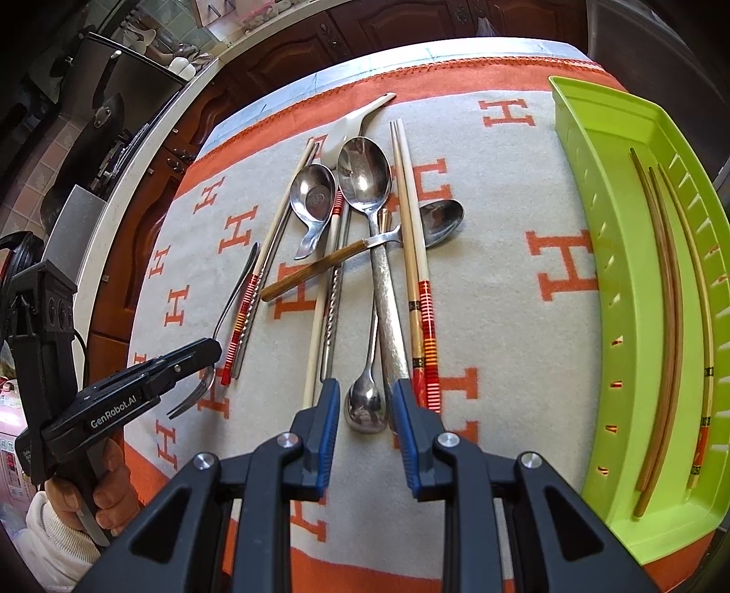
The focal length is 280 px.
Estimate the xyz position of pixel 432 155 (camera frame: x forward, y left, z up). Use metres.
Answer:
(0.183, -0.050, 0.120)

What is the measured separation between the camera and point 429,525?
4.62 inches

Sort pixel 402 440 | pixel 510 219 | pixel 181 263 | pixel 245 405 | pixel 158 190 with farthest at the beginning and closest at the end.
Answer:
pixel 158 190 > pixel 181 263 > pixel 245 405 > pixel 510 219 > pixel 402 440

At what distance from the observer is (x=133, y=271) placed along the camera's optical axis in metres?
0.372

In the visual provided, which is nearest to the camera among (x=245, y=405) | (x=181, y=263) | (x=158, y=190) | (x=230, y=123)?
(x=245, y=405)

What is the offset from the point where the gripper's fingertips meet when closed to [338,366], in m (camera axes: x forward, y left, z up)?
(0.035, 0.017, 0.006)

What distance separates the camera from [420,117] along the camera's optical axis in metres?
0.200

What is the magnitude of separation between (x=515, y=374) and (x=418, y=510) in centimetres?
9.0

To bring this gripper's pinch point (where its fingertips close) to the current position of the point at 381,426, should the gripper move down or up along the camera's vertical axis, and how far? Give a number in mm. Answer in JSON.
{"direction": "down", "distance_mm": 25}

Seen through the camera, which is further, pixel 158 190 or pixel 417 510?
pixel 158 190

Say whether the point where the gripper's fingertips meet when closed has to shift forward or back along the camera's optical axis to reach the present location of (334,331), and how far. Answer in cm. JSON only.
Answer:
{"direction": "forward", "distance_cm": 3.9}

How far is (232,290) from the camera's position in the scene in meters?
0.220

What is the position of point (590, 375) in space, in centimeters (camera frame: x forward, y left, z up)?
(10.9, -11.8, -3.2)

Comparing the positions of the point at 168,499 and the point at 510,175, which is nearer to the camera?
the point at 168,499

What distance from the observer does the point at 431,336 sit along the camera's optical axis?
14.3cm

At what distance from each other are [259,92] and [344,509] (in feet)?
3.341

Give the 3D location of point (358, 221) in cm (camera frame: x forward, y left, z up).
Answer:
(18.8, 0.5, 6.4)

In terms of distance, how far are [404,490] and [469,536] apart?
9.9 centimetres

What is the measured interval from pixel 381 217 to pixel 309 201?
6.8 cm

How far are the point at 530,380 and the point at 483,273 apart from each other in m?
0.065

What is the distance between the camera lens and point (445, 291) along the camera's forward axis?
0.153m

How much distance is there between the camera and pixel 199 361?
167mm

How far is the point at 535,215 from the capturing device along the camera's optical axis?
0.143 m

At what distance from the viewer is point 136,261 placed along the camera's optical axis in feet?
1.239

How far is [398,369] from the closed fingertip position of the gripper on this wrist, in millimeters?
24

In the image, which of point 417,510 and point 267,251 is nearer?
point 417,510

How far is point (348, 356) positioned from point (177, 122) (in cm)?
67.5
